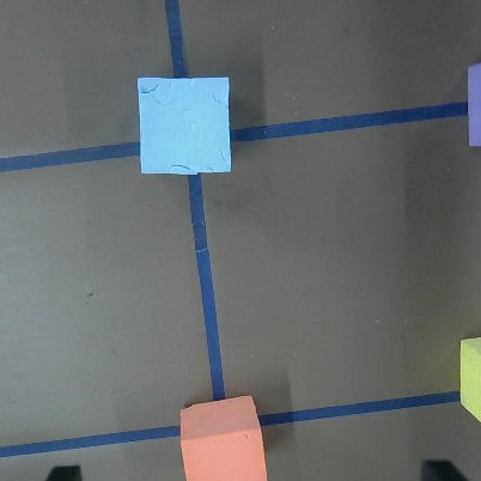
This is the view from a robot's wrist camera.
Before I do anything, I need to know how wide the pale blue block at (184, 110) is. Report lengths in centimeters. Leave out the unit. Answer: 5.7
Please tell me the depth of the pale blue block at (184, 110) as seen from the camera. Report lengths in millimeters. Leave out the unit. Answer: 360
